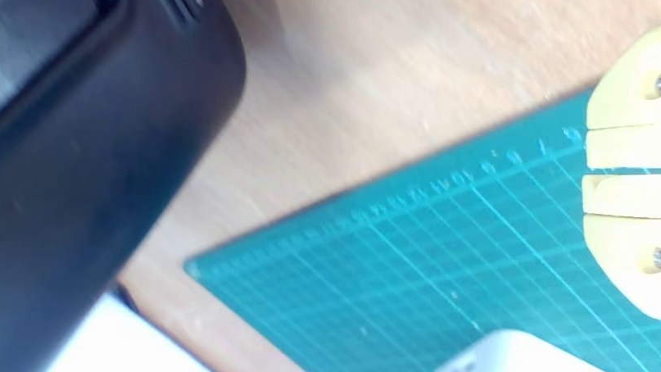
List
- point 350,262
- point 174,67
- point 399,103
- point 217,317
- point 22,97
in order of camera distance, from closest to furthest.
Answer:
point 22,97 < point 174,67 < point 399,103 < point 350,262 < point 217,317

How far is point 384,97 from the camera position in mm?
309

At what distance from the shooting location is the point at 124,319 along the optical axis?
1.896 feet

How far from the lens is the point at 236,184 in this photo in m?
0.401

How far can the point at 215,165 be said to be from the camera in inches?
15.55

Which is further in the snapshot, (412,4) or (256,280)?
(256,280)

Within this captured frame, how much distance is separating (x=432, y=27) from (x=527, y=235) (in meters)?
0.131

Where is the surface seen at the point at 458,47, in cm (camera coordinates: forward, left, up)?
(27.7, -5.6, 6.1)

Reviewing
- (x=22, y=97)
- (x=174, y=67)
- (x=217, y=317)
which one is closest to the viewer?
(x=22, y=97)

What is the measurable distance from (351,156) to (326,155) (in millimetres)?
16

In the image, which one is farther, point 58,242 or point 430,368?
point 430,368

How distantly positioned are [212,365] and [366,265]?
0.298 meters

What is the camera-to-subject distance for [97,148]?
192mm

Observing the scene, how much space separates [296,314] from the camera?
0.490 m

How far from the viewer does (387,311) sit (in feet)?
1.440

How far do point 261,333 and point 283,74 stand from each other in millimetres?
289

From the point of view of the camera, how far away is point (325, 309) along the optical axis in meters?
0.467

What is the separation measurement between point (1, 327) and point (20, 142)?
0.174 feet

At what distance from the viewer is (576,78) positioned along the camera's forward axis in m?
0.268

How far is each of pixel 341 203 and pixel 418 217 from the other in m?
0.047

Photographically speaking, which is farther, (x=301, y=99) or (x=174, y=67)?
(x=301, y=99)

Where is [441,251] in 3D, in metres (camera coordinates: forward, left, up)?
(0.373, -0.065, -0.039)

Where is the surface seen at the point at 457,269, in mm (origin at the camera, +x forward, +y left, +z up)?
(380, -76, -50)
